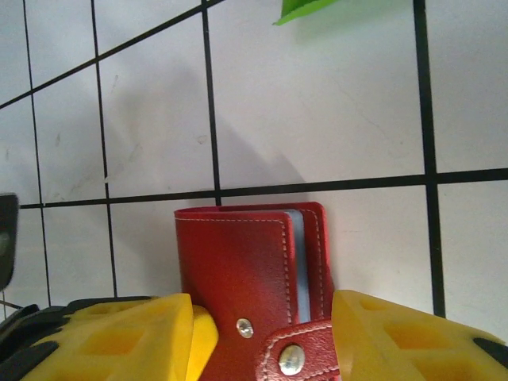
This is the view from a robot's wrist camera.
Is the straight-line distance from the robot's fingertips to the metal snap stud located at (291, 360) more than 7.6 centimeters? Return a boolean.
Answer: False
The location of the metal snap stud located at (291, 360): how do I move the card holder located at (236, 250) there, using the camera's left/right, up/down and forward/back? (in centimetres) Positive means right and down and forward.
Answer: (+2.1, +3.7, -2.0)
